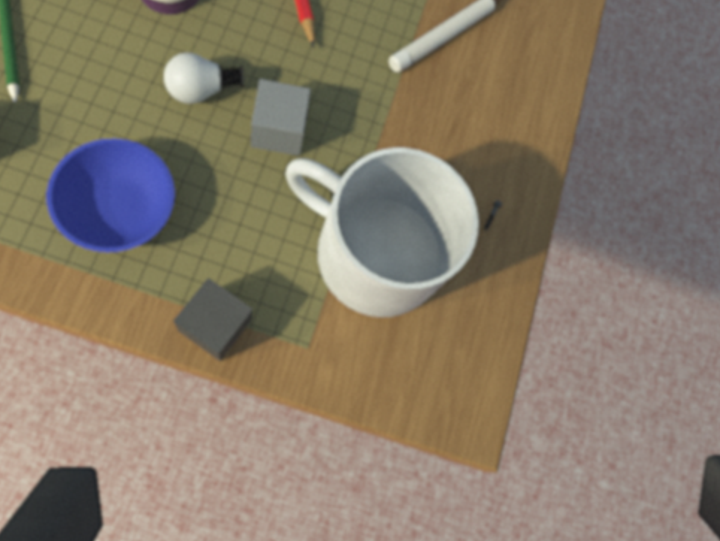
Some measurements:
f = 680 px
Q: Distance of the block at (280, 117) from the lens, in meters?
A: 0.456 meters
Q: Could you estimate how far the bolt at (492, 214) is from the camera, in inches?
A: 19.6 inches
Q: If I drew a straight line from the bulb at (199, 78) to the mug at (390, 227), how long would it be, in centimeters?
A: 16.7 centimeters
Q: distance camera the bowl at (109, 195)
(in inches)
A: 17.9 inches
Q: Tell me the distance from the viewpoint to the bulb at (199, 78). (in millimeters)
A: 460 millimeters
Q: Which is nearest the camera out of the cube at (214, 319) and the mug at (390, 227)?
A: the cube
